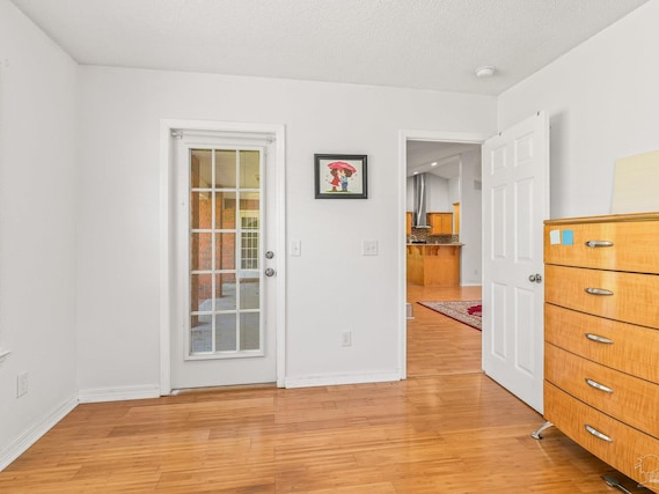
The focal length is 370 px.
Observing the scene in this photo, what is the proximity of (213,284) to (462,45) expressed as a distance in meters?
2.45

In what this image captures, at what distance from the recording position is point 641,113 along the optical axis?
6.54 feet

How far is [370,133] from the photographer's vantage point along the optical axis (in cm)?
300

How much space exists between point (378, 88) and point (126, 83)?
1.90 m

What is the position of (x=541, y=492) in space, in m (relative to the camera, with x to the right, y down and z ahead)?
(0.97, 1.12, 1.69)

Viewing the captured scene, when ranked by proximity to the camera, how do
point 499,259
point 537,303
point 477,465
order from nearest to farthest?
point 477,465 → point 537,303 → point 499,259

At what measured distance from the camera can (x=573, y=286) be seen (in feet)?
6.12

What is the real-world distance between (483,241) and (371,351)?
1.33 meters

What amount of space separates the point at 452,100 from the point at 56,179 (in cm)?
301

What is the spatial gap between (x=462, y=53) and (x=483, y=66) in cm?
27

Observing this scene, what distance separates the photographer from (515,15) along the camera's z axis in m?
2.07

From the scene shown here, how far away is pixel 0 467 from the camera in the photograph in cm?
185

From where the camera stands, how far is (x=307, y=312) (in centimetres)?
292

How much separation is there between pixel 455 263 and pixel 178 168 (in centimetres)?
715

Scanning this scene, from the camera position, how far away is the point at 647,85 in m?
1.96

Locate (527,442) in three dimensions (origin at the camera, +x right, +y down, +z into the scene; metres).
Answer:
(1.14, 1.13, 2.12)

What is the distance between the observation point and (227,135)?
2876 millimetres

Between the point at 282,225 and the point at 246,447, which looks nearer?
the point at 246,447

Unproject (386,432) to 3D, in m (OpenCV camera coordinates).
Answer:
(0.34, 1.12, 2.22)

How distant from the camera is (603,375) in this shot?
1.67 m

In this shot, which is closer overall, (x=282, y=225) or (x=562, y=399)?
(x=562, y=399)

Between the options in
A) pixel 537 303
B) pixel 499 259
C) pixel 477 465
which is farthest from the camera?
pixel 499 259
